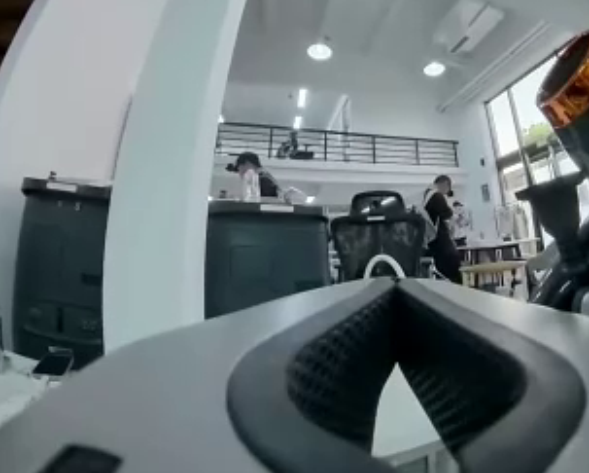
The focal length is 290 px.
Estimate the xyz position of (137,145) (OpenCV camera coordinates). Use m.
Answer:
(-0.427, -0.212, 0.769)

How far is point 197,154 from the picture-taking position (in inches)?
30.81

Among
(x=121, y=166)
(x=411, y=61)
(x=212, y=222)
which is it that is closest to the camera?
(x=121, y=166)

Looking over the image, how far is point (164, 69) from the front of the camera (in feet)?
2.546

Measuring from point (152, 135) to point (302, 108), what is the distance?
5.907 metres

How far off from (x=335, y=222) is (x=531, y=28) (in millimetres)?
5006

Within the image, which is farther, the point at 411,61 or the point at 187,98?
the point at 411,61

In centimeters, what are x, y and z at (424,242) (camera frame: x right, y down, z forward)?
(67.5, 5.9, 150.0)

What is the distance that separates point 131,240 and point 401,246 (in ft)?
4.018

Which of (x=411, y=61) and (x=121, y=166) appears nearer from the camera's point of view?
(x=121, y=166)

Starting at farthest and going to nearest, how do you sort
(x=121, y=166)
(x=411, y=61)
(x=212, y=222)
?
(x=411, y=61), (x=212, y=222), (x=121, y=166)

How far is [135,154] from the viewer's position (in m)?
0.768

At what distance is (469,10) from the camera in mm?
3423

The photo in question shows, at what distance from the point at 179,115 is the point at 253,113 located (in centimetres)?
575.2

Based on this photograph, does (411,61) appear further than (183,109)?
Yes

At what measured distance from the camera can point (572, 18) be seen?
104.2 centimetres

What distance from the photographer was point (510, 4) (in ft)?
3.659

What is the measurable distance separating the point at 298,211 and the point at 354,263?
0.619 metres

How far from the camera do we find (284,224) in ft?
4.013

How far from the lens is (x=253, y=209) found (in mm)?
1134

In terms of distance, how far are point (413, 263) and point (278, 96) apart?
18.158 ft

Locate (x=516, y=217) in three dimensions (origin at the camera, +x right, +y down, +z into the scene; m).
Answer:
(4.196, -0.111, 4.725)

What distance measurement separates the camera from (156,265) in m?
0.768
